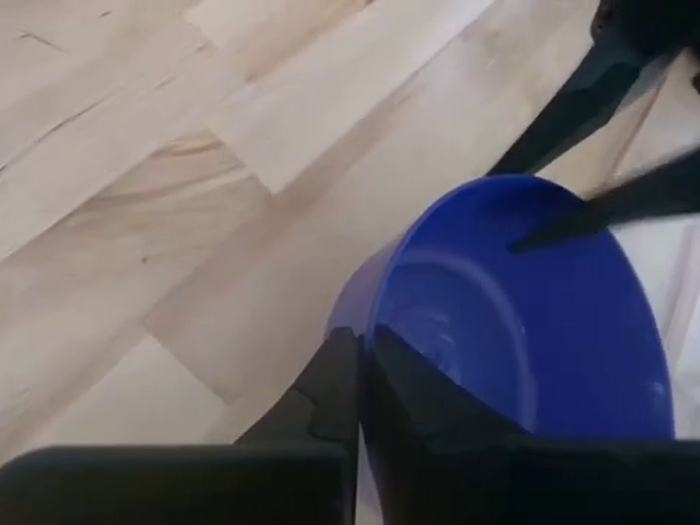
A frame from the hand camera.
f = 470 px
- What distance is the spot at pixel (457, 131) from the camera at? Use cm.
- 27.1 cm
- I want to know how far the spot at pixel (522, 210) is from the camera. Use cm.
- 15.1 cm
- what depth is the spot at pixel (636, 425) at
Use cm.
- 15.3 cm
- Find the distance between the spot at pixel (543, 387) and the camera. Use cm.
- 16.6 cm
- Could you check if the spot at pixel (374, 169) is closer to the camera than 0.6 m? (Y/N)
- Y
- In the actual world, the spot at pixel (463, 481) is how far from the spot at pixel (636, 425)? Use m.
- 0.130 m
